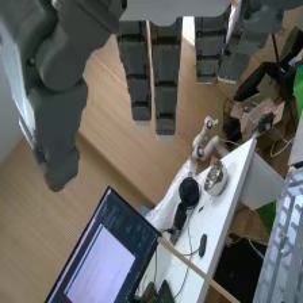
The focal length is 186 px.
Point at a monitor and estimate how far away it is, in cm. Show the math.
Location: (102, 253)
Endpoints: (76, 244), (140, 279)
Size in the image = sqrt((140 - 76)^2 + (279 - 244)^2) = 73 px
True size: about 33.1 cm
Distance = focal length * true size / size in the image = 186 * 33.1 / 73 = 84.3 cm
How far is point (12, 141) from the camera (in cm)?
237.0
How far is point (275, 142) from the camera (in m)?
1.94
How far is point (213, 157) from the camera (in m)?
2.32
